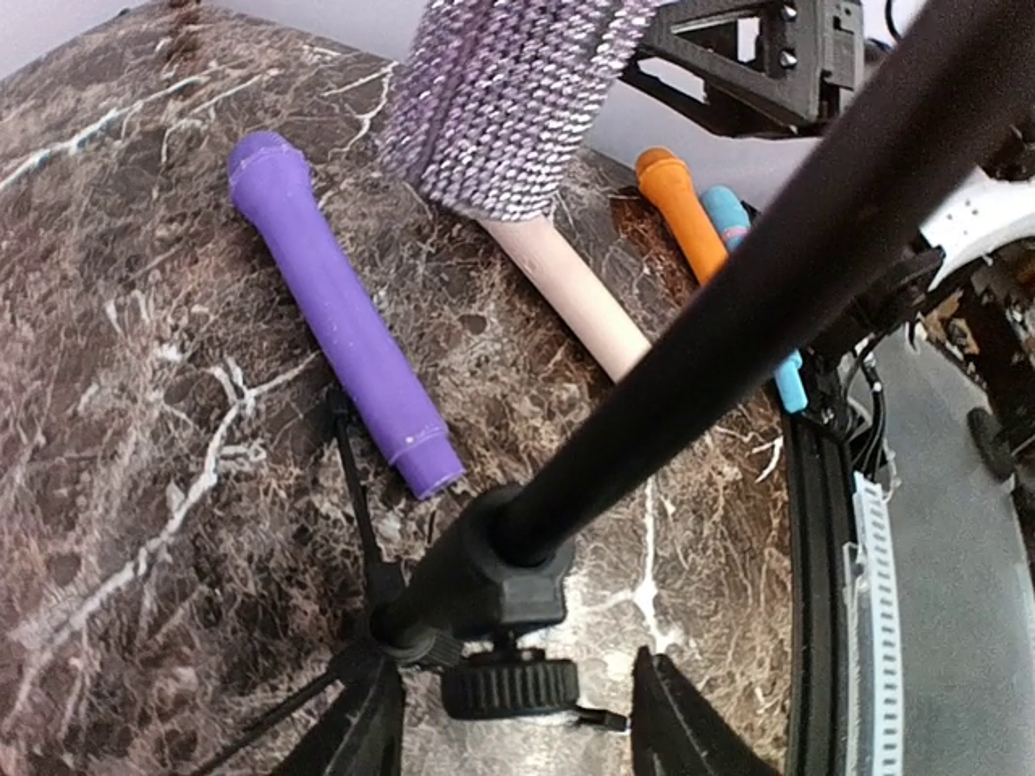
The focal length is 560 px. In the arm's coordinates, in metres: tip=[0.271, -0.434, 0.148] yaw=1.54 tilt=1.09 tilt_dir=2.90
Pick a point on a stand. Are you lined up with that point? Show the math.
Stand: at (712, 325)
Where the gripper would land, going straight down: (517, 683)
Gap right in the image ≈ -0.013 m (as if seen from straight overhead; perspective puts the point's pixel right of the landing spot)
Gap up in the image ≈ 0.020 m
Image right, in the arm's axes = (cos(yaw), sin(yaw)) = (cos(1.54), sin(1.54)) = (0.031, 1.000)
Image up, in the arm's axes = (-sin(yaw), cos(yaw)) = (-1.000, 0.031)
Move = gap right × image right + gap up × image up = -0.013 × (0.031, 1.000) + 0.020 × (-1.000, 0.031) = (-0.020, -0.012) m
New position = tip + move = (0.271, -0.434) + (-0.020, -0.012) = (0.251, -0.446) m
Distance to move = √((-0.020)² + (-0.012)²) = 0.023 m
Lined up (within 0.02 m)? 0.023 ≥ 0.02, so no
